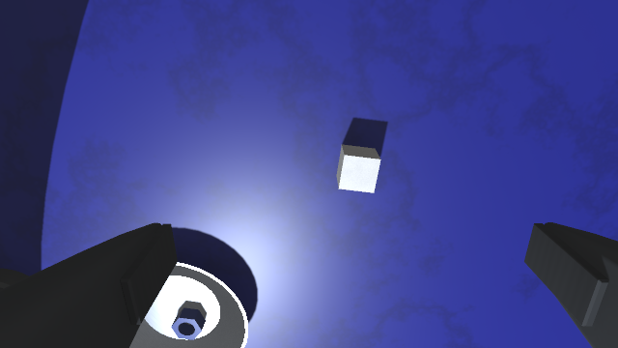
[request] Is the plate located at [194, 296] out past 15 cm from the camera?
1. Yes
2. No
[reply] 1
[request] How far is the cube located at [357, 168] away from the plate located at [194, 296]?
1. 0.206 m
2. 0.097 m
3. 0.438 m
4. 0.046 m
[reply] 1
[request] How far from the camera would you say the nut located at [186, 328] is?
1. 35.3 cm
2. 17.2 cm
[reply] 1
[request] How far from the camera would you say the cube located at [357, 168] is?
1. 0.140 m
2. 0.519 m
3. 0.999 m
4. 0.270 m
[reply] 4
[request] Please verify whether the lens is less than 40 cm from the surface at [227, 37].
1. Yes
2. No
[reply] 1
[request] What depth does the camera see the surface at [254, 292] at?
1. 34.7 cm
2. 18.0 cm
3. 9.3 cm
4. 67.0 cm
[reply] 1
